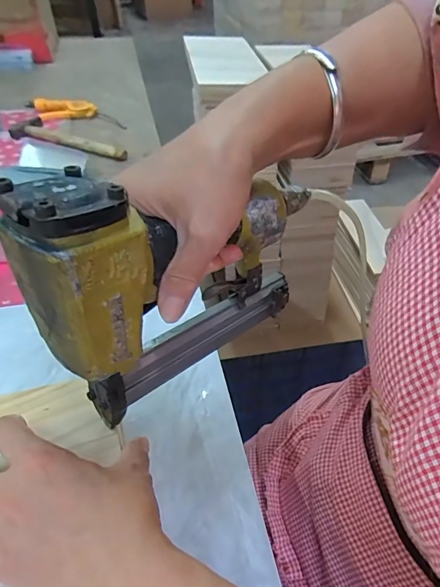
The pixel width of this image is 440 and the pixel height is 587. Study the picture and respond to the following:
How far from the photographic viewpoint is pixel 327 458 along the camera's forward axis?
13.61 inches

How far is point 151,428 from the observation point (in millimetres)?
365

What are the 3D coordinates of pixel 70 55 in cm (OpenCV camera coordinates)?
(-40.4, -63.5, 133.5)

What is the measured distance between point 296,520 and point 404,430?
23.3 centimetres

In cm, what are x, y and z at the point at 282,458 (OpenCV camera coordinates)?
(6.8, 17.8, 40.3)

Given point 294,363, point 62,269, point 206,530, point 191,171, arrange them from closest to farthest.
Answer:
point 62,269, point 191,171, point 206,530, point 294,363

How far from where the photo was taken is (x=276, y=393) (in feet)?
3.035

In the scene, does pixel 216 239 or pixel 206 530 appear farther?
pixel 206 530

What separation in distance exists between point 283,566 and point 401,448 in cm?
25.3

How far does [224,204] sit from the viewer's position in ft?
0.828

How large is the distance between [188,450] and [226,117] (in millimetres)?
257

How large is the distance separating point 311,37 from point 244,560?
88.71 inches

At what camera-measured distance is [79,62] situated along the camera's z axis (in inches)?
51.98

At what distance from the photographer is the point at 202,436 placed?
0.358 metres

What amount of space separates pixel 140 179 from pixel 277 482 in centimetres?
31.1

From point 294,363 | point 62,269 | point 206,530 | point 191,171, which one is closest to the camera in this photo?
point 62,269

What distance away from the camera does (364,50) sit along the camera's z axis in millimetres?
296

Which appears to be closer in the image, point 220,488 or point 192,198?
point 192,198

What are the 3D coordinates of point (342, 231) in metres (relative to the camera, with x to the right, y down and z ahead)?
(0.222, -0.101, 0.735)

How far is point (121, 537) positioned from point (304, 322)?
2.188 feet

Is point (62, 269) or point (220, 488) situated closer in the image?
point (62, 269)

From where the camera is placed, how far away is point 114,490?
217 millimetres

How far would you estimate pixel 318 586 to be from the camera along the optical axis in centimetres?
31.8
